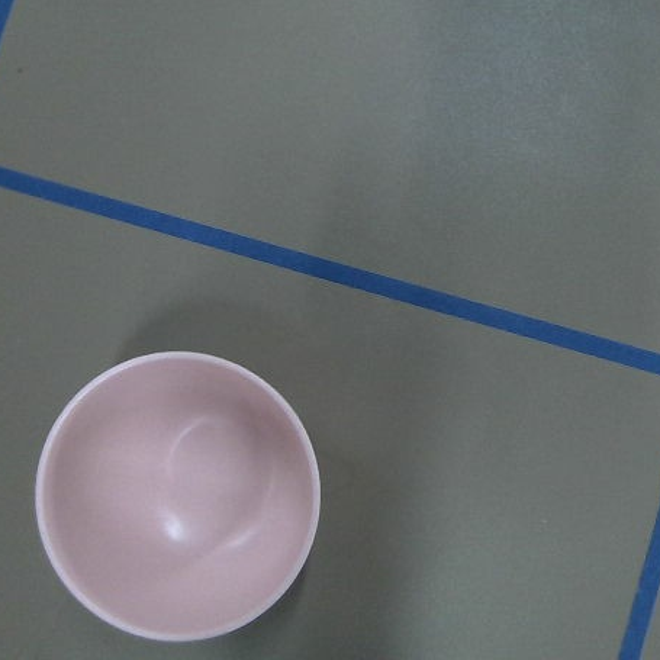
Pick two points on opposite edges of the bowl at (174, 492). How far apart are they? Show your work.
Physical size ≈ 11.9 cm
Opposite edges: (35, 497), (319, 497)
Apparent size = 319 - 35 = 284 px
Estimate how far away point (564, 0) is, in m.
0.354
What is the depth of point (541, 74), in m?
0.352
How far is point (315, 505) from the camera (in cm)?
28.2
